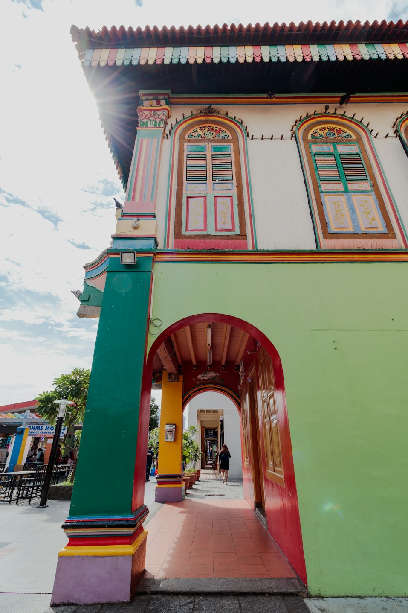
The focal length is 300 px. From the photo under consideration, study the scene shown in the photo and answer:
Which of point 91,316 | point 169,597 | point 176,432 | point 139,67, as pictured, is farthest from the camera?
point 176,432

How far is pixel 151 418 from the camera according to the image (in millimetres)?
35299

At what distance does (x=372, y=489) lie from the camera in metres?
3.26

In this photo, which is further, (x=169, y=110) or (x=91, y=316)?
(x=169, y=110)

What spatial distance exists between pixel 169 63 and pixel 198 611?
7.46 meters

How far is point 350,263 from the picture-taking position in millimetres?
4335

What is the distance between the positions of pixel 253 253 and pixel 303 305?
102 centimetres

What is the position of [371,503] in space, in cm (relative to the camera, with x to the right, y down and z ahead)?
(178, 209, 321)

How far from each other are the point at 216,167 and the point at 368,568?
5.67 m

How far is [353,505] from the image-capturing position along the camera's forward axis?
3.19 m

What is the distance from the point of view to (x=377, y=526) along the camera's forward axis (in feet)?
10.3

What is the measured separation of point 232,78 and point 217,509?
9352 mm

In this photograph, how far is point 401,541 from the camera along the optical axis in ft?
10.2

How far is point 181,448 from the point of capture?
8437 mm

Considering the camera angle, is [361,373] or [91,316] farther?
[91,316]

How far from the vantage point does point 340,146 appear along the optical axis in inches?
213

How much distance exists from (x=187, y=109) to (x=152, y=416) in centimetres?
3587

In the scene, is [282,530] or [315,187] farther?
[315,187]

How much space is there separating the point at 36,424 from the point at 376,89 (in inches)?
657

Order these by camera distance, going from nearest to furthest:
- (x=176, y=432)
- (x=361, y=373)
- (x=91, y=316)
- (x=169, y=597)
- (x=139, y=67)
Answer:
(x=169, y=597) → (x=361, y=373) → (x=91, y=316) → (x=139, y=67) → (x=176, y=432)

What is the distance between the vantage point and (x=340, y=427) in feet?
11.4

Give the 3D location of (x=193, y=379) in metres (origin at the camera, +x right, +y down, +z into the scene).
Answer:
(-0.35, 2.35, 9.63)

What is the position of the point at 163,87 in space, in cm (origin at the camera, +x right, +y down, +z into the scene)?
(-79, -421, 584)
